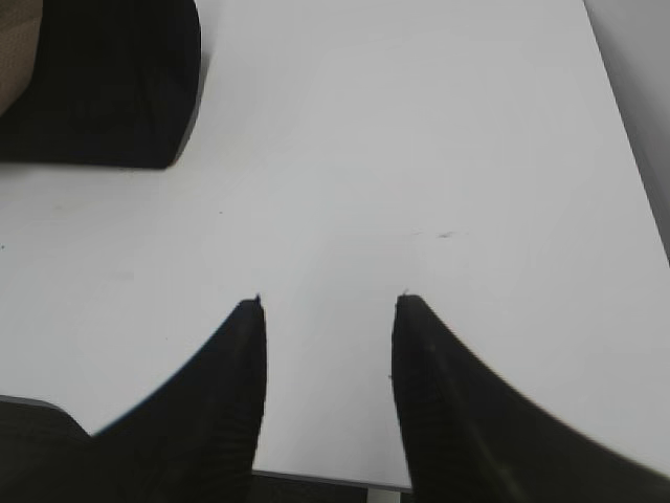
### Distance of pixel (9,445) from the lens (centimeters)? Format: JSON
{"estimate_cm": 28.7}

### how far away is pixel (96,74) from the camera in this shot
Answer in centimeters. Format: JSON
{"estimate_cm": 34.4}

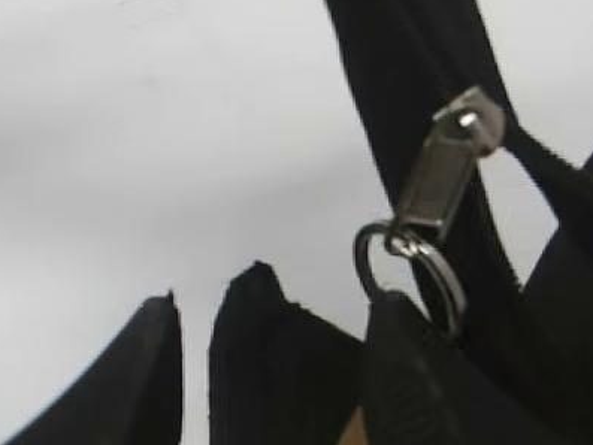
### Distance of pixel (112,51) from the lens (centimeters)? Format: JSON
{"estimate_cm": 42.9}

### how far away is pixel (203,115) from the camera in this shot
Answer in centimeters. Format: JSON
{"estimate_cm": 39.1}

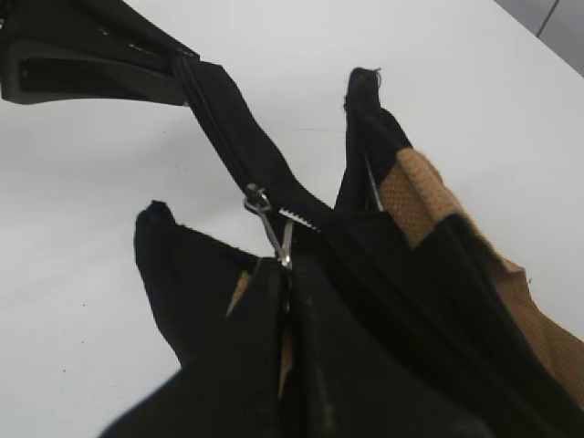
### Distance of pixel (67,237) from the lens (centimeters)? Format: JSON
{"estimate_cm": 32.4}

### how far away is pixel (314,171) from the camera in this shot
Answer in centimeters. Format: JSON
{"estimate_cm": 33.2}

